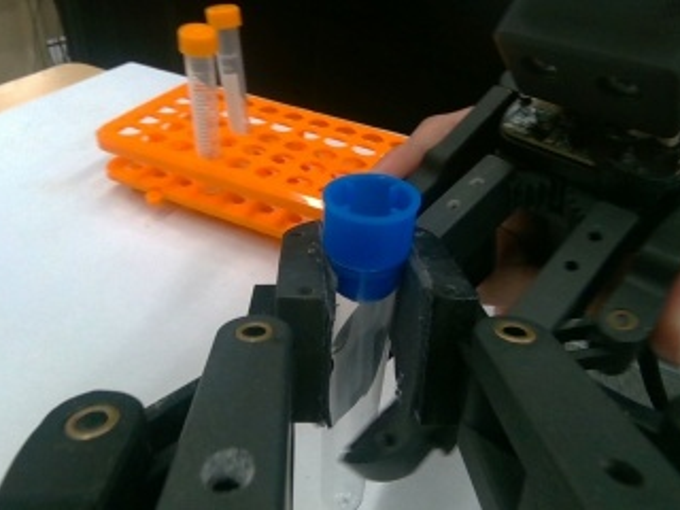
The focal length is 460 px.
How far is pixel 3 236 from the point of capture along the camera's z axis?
28.8 cm

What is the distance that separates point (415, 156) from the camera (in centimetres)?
15.7

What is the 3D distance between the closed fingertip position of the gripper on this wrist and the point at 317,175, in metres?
0.20

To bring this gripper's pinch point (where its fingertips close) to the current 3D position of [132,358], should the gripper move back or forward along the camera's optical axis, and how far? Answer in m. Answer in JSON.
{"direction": "forward", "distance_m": 0.121}

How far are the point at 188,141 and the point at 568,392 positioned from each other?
0.31 m

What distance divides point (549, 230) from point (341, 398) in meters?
0.10

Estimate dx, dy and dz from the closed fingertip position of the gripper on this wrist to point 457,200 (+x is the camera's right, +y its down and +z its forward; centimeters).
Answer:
(3.3, -2.4, 2.6)

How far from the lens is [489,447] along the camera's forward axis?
75 millimetres

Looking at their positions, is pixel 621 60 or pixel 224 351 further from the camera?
pixel 621 60

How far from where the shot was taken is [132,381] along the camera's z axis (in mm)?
224

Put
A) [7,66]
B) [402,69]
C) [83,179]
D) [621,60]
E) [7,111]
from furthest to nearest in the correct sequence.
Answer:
[7,66] > [402,69] > [7,111] > [83,179] > [621,60]

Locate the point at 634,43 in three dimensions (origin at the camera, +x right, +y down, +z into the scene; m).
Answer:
(0.063, -0.046, 0.104)

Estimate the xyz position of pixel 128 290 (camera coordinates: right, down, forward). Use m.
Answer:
(-0.128, 0.021, 0.269)

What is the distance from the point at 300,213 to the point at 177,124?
0.13 metres

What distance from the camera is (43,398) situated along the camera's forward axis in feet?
0.69

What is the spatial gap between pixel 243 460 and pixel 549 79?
0.12 metres

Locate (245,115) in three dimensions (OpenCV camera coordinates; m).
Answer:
(-0.069, -0.101, 0.329)

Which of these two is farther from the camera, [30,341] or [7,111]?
[7,111]

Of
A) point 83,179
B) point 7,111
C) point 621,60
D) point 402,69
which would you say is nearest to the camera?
point 621,60

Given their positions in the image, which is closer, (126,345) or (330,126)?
(126,345)

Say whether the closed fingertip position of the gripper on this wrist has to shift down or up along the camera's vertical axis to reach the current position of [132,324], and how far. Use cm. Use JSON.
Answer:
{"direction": "down", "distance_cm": 3.1}

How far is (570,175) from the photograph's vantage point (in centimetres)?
13.2

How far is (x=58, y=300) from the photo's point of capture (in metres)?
0.26

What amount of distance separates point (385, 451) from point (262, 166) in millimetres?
233

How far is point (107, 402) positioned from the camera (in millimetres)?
60

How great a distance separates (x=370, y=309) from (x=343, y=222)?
0.065ft

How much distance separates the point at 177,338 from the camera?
0.25m
